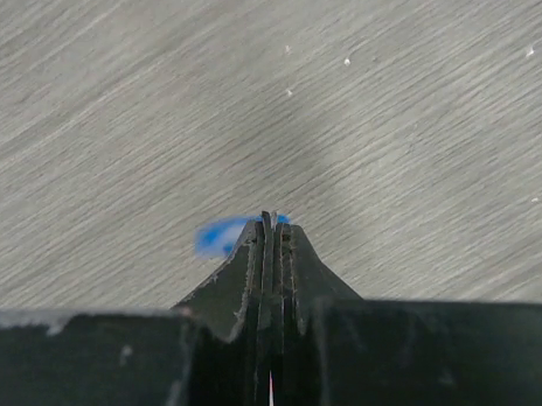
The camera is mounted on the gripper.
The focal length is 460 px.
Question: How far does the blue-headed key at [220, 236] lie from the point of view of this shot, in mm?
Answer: Looks like 255 millimetres.

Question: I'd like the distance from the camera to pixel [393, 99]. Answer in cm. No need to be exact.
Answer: Pixel [393, 99] sits about 24 centimetres away.

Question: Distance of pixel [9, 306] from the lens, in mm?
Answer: Depth: 271 millimetres.

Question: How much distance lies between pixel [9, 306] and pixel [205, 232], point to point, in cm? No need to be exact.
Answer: They're about 12 centimetres apart.

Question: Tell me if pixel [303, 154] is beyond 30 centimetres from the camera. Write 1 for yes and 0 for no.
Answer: 0

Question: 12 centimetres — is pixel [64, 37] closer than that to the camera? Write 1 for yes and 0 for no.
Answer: 0

